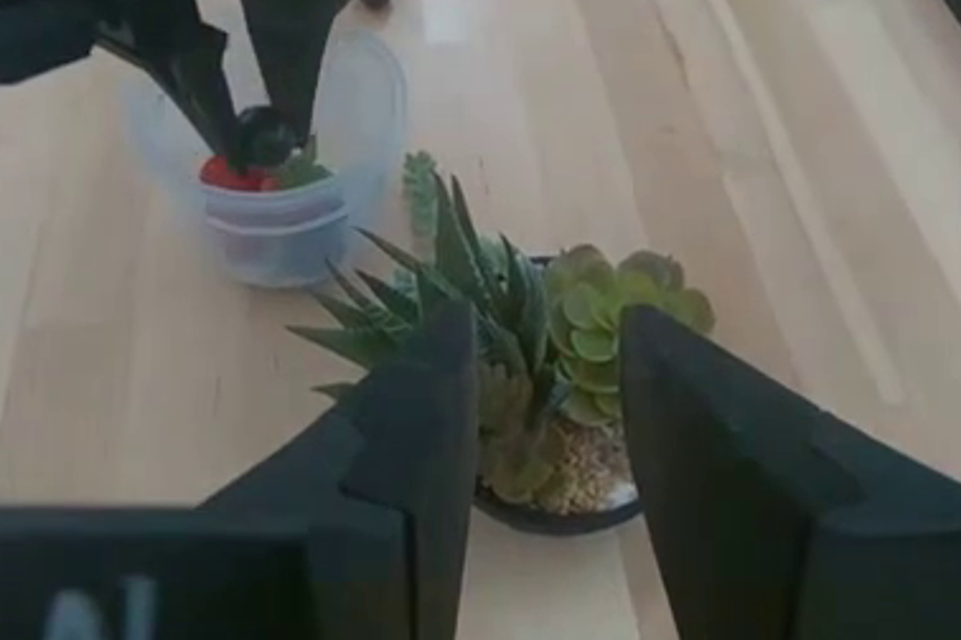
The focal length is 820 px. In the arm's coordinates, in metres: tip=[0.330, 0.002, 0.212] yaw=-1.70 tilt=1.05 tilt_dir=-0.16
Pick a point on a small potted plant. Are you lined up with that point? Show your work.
Small potted plant: at (552, 300)
Where the gripper would land if lowered straight down: below the picture
Error right in the picture ≈ 0.026 m
Error up in the picture ≈ 0.103 m
Picture right, in the arm's axes = (cos(yaw), sin(yaw)) = (cos(-1.70), sin(-1.70)) = (-0.129, -0.992)
Picture up, in the arm's axes = (-sin(yaw), cos(yaw)) = (0.992, -0.129)
Move = error right · picture right + error up · picture up = 0.026 · (-0.129, -0.992) + 0.103 · (0.992, -0.129) = (0.099, -0.039) m
Goal = tip + move = (0.330, 0.002) + (0.099, -0.039) = (0.429, -0.037) m
Length of the move = √(0.099² + (-0.039)²) = 0.106 m
Lined up (within 0.02 m)? 0.106 ≥ 0.02, so no
